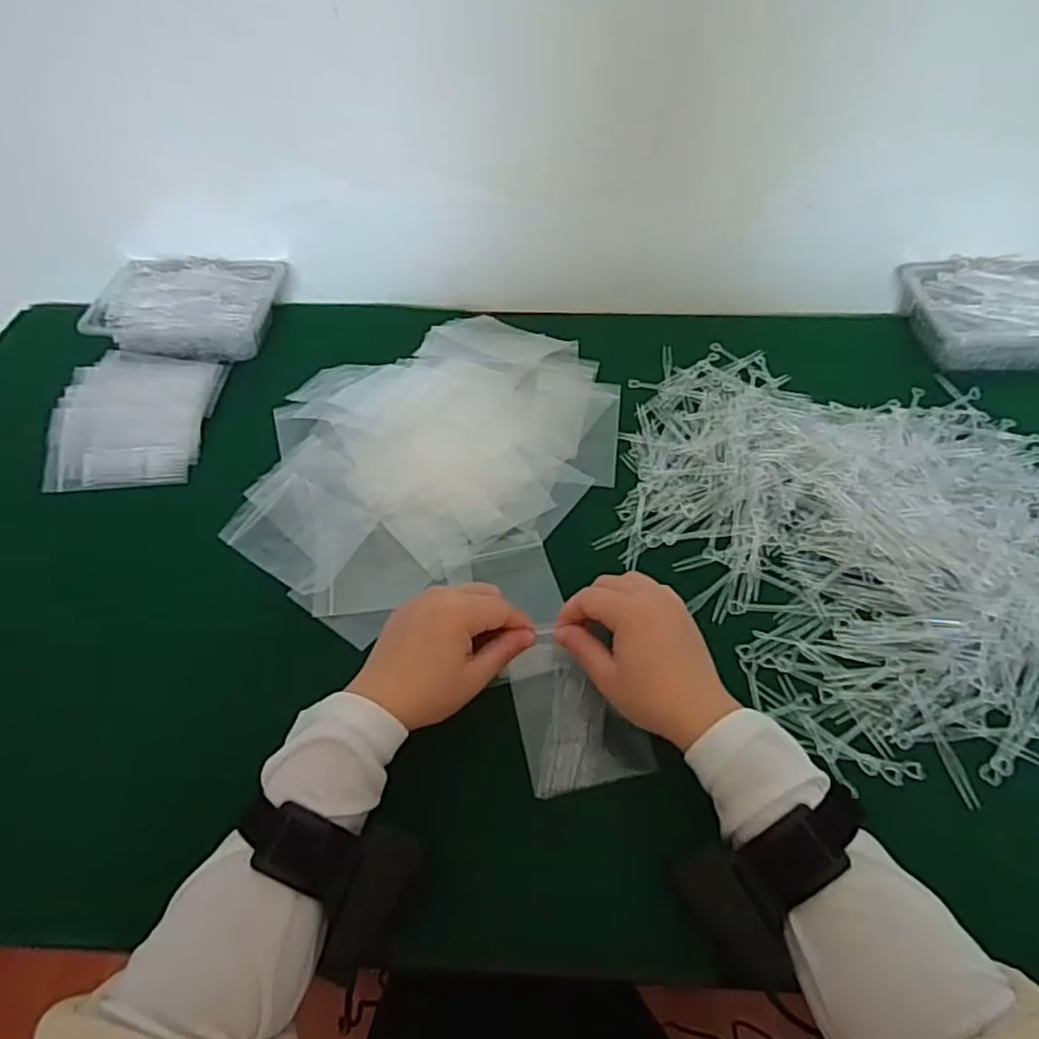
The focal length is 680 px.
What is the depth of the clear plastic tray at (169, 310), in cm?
70.7
